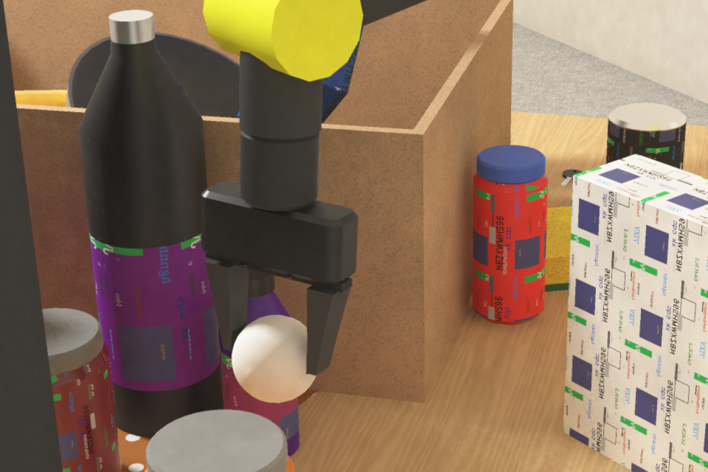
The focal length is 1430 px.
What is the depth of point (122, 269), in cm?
101.4
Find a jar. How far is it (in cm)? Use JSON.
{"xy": [509, 234], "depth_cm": 118.0}
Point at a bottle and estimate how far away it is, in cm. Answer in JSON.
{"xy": [149, 234], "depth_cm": 100.0}
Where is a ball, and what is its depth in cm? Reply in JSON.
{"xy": [272, 359], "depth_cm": 89.6}
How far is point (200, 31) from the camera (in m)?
1.46
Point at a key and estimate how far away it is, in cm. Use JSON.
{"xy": [568, 176], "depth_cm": 152.4}
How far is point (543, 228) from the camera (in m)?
1.19
